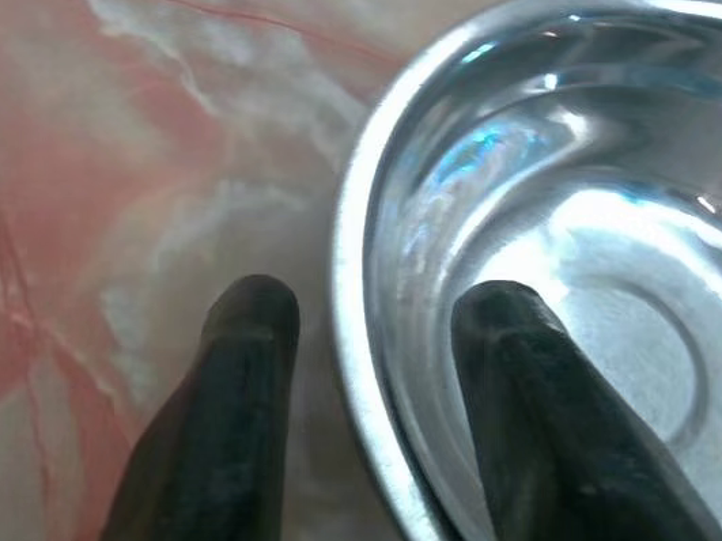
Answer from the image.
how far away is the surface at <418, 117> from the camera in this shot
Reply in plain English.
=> The range from the camera to the surface at <418, 117> is 11.7 cm.
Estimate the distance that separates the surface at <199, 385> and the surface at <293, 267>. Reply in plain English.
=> The actual distance between the surface at <199, 385> and the surface at <293, 267> is close to 7.1 cm.
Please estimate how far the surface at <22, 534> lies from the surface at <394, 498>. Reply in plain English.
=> The surface at <22, 534> and the surface at <394, 498> are 8.0 cm apart.
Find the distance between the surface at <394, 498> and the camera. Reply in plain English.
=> From where the picture was taken, the surface at <394, 498> is about 7.8 cm away.
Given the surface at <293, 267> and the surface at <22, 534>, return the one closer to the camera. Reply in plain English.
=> In the depth comparison of the surface at <293, 267> and the surface at <22, 534>, the closer one is the surface at <22, 534>.
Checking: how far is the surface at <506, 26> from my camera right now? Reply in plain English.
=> The image puts the surface at <506, 26> at a depth of 11.9 cm.
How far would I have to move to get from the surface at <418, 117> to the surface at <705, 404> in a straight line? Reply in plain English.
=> Straight-line distance, the surface at <418, 117> to the surface at <705, 404>: 9.6 cm.
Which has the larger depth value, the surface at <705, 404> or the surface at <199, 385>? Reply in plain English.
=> Of the surface at <705, 404> and the surface at <199, 385>, the one farther from the camera is the surface at <705, 404>.
